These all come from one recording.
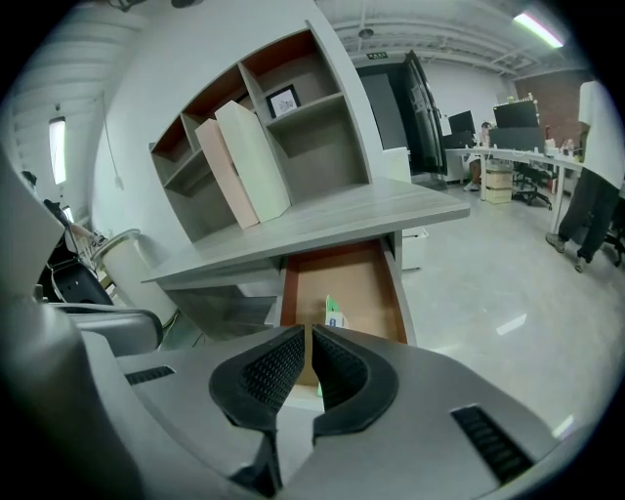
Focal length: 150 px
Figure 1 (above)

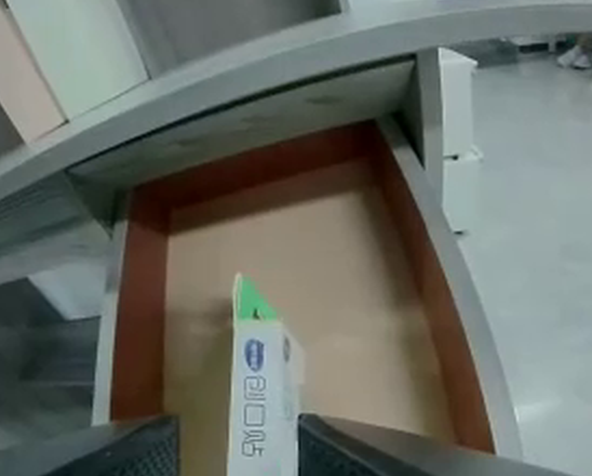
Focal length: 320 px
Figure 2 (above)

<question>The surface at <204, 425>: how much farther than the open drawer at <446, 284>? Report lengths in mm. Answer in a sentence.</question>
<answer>Seen from the camera, the surface at <204, 425> lies further off than the open drawer at <446, 284> by about 36 mm.</answer>
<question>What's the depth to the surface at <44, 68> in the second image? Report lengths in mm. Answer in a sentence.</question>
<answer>The picture puts the surface at <44, 68> in the second image at a depth of 253 mm.</answer>
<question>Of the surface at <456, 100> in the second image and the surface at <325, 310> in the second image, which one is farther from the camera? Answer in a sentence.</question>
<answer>Given the surface at <325, 310> in the second image and the surface at <456, 100> in the second image, the farther one from the lens is the surface at <456, 100> in the second image.</answer>
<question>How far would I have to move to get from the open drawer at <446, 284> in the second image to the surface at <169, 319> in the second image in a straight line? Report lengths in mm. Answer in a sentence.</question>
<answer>The distance separating the open drawer at <446, 284> in the second image and the surface at <169, 319> in the second image is roughly 185 mm.</answer>
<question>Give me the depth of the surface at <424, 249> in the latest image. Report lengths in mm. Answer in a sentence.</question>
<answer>Measured from the camera, the surface at <424, 249> in the latest image is 171 mm away.</answer>
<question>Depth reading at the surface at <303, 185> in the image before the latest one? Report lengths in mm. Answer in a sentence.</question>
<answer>The distance between the lens and the surface at <303, 185> in the image before the latest one is 554 mm.</answer>
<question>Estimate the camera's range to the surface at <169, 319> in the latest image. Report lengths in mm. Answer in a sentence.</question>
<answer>In camera coordinates, the surface at <169, 319> in the latest image has a depth of 225 mm.</answer>
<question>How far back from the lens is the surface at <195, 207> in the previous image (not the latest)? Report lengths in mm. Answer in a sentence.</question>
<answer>Relative to the camera, the surface at <195, 207> in the previous image (not the latest) sits at a depth of 683 mm.</answer>
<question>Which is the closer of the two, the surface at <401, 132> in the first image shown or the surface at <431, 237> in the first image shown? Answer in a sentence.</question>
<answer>For the surface at <401, 132> in the first image shown versus the surface at <431, 237> in the first image shown, closer to the camera is the surface at <431, 237> in the first image shown.</answer>
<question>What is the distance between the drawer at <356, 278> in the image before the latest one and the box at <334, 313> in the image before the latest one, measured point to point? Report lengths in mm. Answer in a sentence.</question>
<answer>The box at <334, 313> in the image before the latest one lies at a distance from the drawer at <356, 278> in the image before the latest one of about 113 mm.</answer>
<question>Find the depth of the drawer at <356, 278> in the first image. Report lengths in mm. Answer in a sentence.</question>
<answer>From the lens, the drawer at <356, 278> in the first image is about 276 mm away.</answer>
